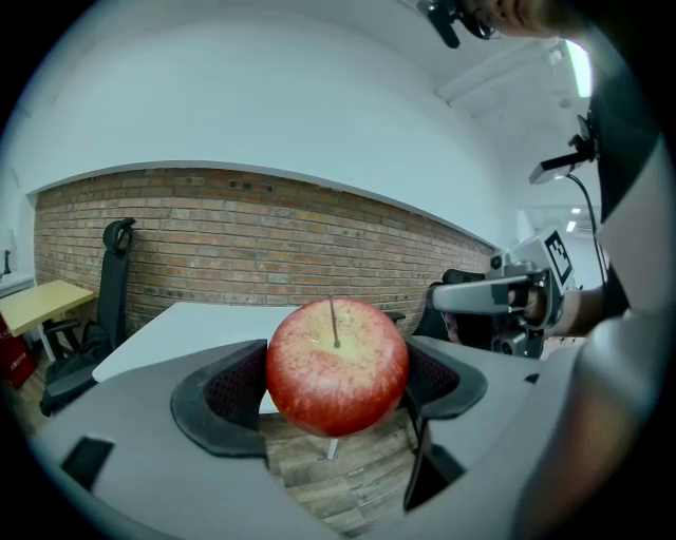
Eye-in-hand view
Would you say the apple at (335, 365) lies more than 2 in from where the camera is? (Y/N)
Y
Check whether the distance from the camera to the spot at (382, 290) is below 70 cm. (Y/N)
N
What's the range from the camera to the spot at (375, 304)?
106.1 cm
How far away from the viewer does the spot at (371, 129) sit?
73.1 cm
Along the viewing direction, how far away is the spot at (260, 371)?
8.3 cm
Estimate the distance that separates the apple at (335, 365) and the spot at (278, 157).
78.3 cm
